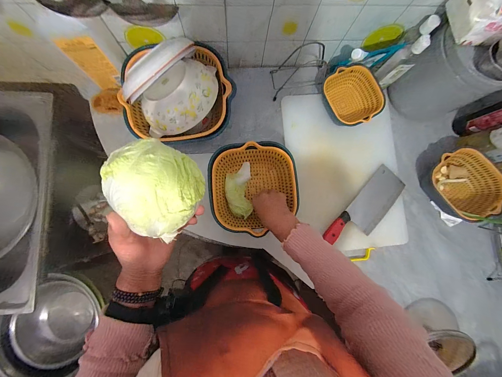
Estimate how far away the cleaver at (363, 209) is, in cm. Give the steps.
Edge pixels: (393, 172), (332, 245)
Actual span: about 25.9 cm
Span in the image = sqrt((393 - 332)^2 + (245 - 172)^2) = 95 px
Focal length: about 220 px
Distance from the camera = focal length * actual span / span in the image = 220 * 25.9 / 95 = 60.0 cm
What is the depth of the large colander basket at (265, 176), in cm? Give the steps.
Edge pixels: (254, 141), (254, 237)
Actual span: about 24.3 cm
Span in the image = 237 - 141 = 96 px
Distance from the camera = focal length * actual span / span in the image = 220 * 24.3 / 96 = 55.7 cm
